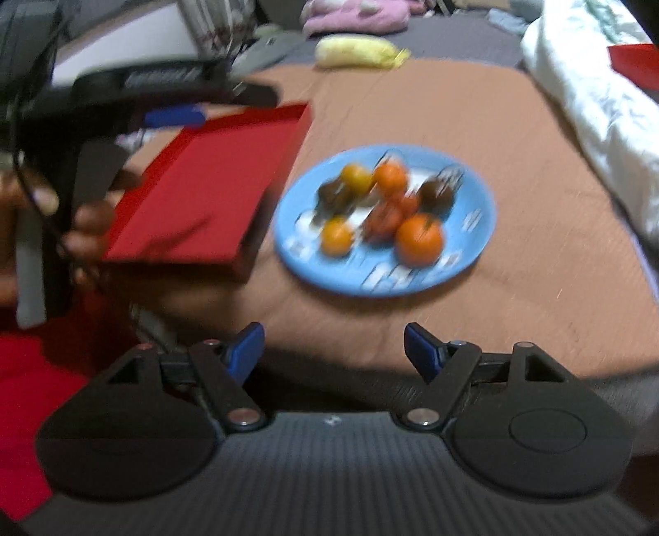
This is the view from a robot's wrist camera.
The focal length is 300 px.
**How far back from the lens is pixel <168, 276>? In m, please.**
0.289m.

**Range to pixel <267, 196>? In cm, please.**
30.4cm.

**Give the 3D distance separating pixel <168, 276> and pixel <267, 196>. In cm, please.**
13.6cm.

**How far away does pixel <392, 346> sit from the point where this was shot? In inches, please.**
8.4in.

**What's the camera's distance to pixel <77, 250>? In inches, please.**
5.2in.

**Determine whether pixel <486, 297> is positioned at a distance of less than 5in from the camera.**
No.

